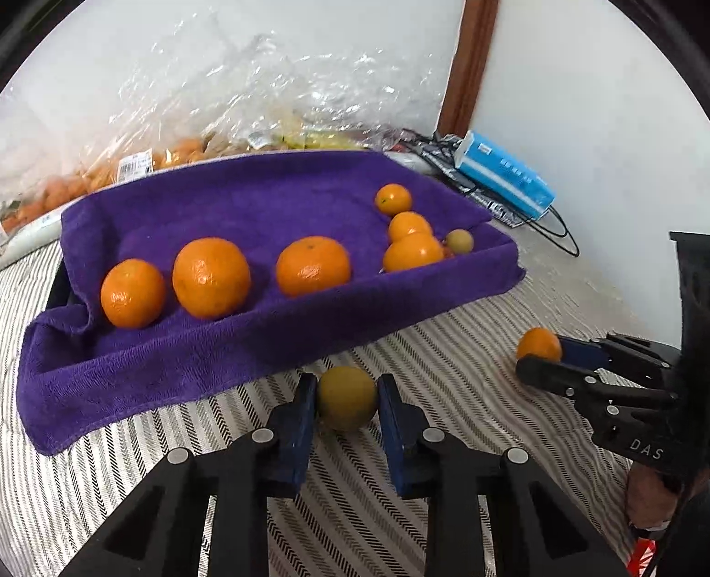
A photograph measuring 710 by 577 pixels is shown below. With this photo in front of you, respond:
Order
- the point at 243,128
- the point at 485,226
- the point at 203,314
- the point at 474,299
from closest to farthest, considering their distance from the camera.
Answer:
the point at 203,314, the point at 474,299, the point at 485,226, the point at 243,128

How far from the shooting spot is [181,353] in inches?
3.75

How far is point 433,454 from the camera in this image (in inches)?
2.65

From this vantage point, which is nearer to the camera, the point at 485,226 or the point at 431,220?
the point at 485,226

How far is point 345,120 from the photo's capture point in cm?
32.0

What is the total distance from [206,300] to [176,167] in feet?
0.617

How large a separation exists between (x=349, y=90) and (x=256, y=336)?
0.382 meters

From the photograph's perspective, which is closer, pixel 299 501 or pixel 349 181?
pixel 299 501

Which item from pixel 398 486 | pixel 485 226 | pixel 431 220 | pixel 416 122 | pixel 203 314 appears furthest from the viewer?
pixel 416 122

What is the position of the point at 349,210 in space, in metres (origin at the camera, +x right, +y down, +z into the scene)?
(-0.005, -0.073, 0.257)

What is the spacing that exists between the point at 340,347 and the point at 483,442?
0.095 meters

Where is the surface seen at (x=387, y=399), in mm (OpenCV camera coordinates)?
(12, 40, 98)

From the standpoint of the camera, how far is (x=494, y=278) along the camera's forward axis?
0.204 m

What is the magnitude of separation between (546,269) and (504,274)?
12.6 centimetres

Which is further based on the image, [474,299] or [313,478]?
[474,299]

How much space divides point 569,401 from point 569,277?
0.675ft

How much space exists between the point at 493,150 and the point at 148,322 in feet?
1.402

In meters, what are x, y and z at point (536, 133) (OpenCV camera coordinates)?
(0.385, -0.336, 0.440)

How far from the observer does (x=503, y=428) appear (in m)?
0.129

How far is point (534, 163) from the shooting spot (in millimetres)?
472

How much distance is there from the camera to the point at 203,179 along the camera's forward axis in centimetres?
22.7

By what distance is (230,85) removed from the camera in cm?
27.3

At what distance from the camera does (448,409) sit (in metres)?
0.135
